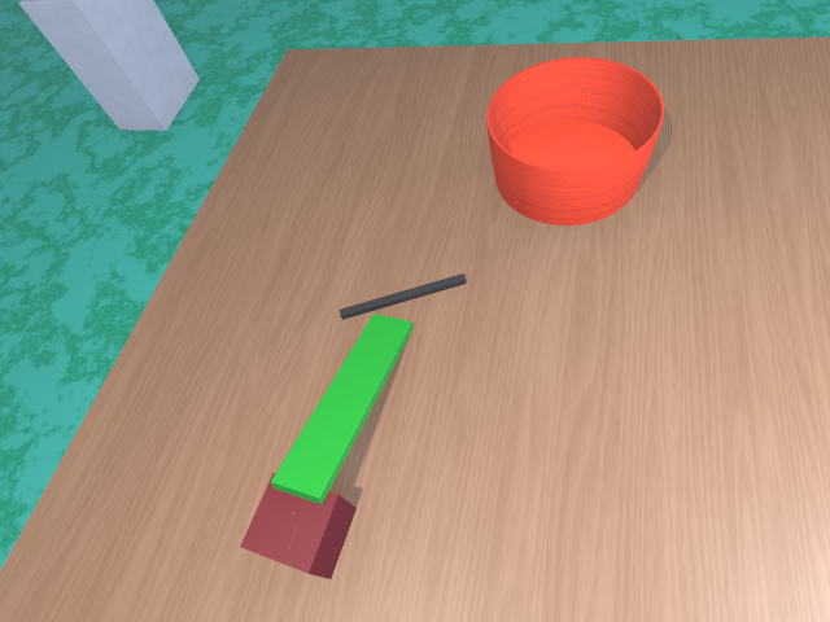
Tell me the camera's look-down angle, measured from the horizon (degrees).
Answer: 57°
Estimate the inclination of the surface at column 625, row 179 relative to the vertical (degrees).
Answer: 4°
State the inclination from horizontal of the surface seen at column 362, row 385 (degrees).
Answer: 17°
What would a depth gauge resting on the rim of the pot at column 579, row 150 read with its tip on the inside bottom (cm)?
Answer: 8 centimeters
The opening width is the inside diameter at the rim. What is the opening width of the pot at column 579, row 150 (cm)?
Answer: 17 centimeters
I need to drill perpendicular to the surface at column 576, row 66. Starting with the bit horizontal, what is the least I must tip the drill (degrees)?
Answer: 2°
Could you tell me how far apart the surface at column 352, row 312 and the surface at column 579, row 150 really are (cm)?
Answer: 32 centimeters
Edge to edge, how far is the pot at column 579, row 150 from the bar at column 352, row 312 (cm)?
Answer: 10 centimeters
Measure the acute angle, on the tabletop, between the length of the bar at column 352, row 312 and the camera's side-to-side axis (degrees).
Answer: 13°
